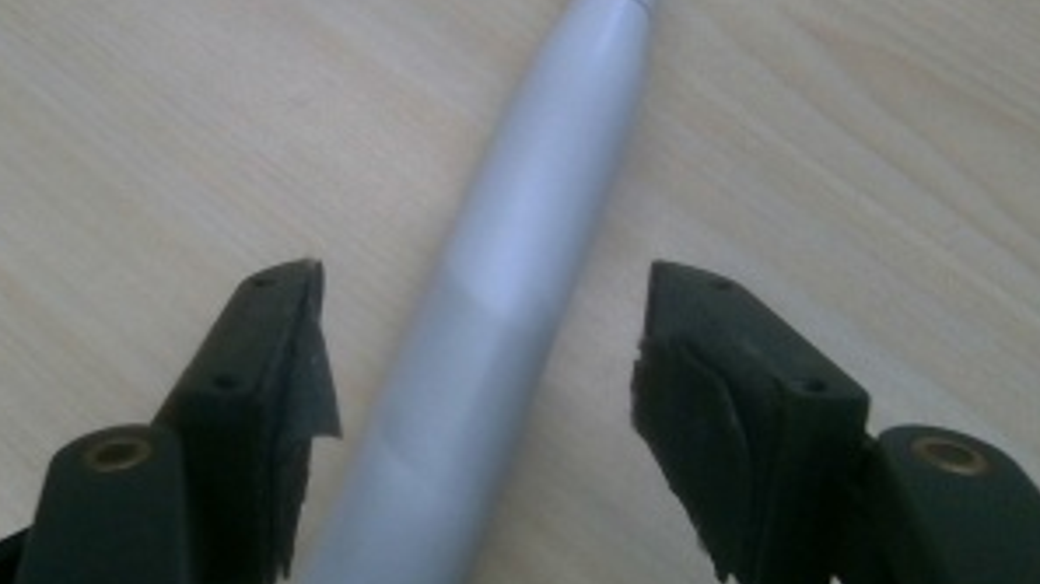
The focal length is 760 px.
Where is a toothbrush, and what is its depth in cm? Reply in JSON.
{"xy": [509, 267], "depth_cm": 13.6}
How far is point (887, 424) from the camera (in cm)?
14.5
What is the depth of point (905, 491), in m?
0.061
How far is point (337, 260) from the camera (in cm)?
15.6
